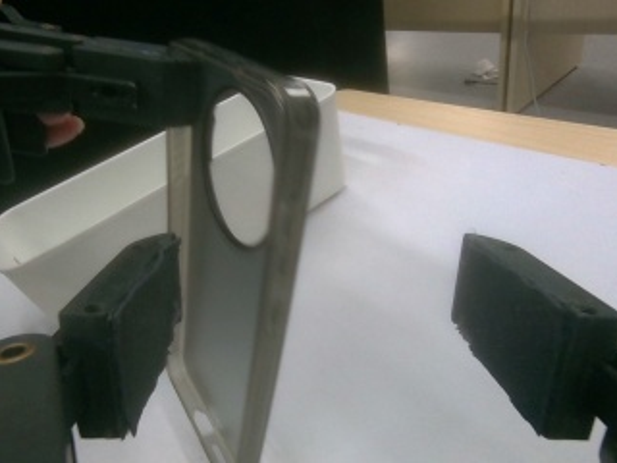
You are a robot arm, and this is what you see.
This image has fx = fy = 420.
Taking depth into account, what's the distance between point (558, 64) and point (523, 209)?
The distance separating point (558, 64) and point (523, 209) is roughly 1970 millimetres.
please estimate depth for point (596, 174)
The distance between the lens and point (596, 174) is 337 millimetres.
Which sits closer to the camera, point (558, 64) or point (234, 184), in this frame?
Of point (234, 184) and point (558, 64), the one nearer the lens is point (234, 184).
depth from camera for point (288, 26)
Judging by eye, point (288, 26) is 1213 millimetres from the camera.
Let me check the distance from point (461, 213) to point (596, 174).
Measured in 3D, the distance from point (461, 213) to point (596, 174) is 107 millimetres.
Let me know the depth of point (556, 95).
Point (556, 95) has a depth from the camera of 1874 millimetres.
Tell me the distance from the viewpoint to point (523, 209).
Point (523, 209) has a depth from the camera of 324 millimetres.
